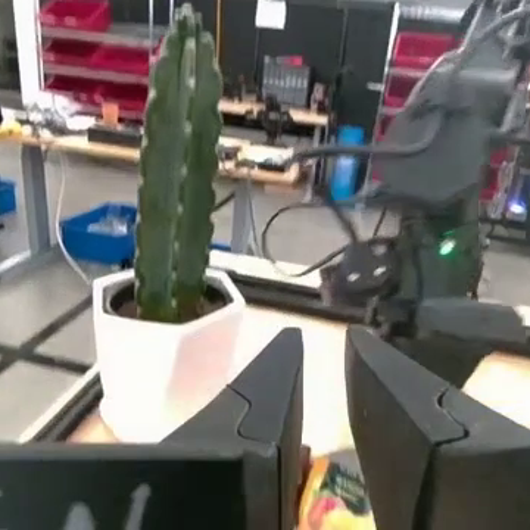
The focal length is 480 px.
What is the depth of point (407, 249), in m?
0.340
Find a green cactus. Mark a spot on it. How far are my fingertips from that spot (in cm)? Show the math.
Where the fingertips would meet: pixel (326, 352), depth: about 11.0 cm
Green cactus: pixel (181, 118), depth: about 35.0 cm
Ahead = object depth - fingertip depth = 35.0 - 11.0 = 24.0 cm
Right of the fingertips: about -8.4 cm
Down from the fingertips: about -13.0 cm
Straight-line distance = sqrt(ahead^2 + right^2 + down^2) = sqrt(24.0^2 + (-8.4)^2 + (-13.0)^2) = 28.6 cm
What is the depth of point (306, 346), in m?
0.640
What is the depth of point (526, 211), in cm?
370.3
